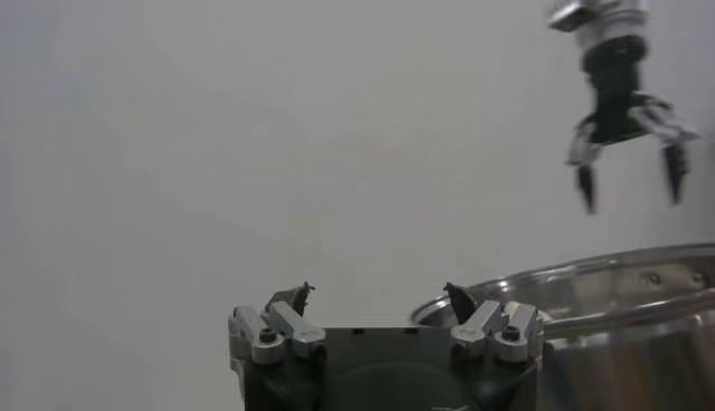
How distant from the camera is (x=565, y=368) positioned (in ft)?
0.692

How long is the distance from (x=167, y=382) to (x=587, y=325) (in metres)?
0.646

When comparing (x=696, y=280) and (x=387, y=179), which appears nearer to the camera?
(x=696, y=280)

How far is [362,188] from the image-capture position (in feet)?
2.302

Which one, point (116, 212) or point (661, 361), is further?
point (116, 212)

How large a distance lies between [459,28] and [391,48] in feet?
0.527

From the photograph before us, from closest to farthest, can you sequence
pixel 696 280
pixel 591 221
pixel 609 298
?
pixel 696 280 → pixel 609 298 → pixel 591 221

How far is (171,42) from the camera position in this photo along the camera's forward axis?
2.208 feet

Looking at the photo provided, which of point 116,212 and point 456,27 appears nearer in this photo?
point 116,212

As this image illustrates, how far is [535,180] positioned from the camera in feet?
2.499

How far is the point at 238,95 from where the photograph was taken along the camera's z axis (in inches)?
26.91

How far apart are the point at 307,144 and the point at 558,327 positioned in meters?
0.558

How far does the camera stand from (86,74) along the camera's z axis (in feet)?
2.103

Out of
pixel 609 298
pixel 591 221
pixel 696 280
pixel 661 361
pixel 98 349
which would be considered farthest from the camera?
pixel 591 221

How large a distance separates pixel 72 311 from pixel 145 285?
118mm

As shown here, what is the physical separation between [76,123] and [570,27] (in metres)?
0.776

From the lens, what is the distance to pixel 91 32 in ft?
2.131

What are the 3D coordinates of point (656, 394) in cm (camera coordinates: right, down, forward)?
(16.0, 10.1, 19.6)

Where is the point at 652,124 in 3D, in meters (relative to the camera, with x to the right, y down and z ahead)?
(0.312, -0.087, 0.386)

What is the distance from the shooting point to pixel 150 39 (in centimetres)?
66.7

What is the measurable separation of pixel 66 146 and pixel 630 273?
84.9 centimetres

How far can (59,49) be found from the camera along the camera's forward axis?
63.7 centimetres

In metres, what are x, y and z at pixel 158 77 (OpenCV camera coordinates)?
(-0.366, -0.235, 0.663)
